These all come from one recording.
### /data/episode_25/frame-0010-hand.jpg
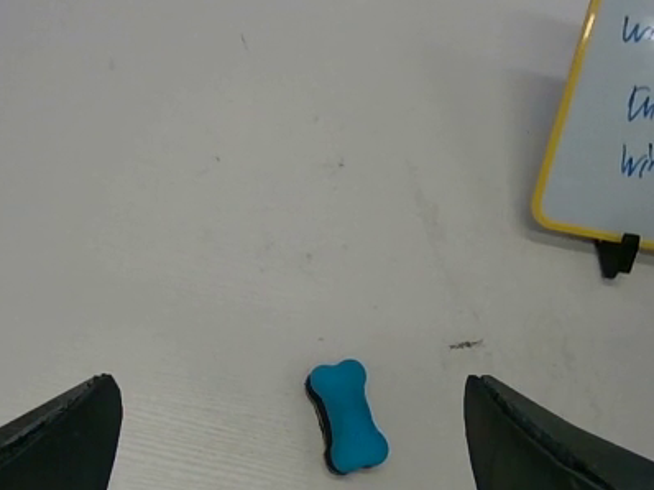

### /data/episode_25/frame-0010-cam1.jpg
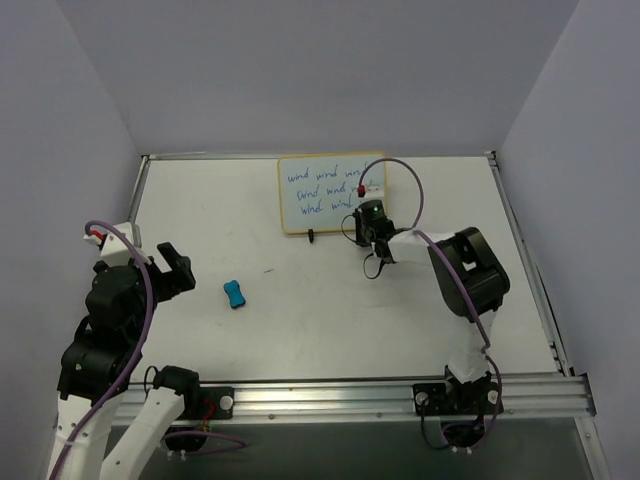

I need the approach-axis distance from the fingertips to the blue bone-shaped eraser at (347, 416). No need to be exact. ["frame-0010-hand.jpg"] Approximately 5 inches.
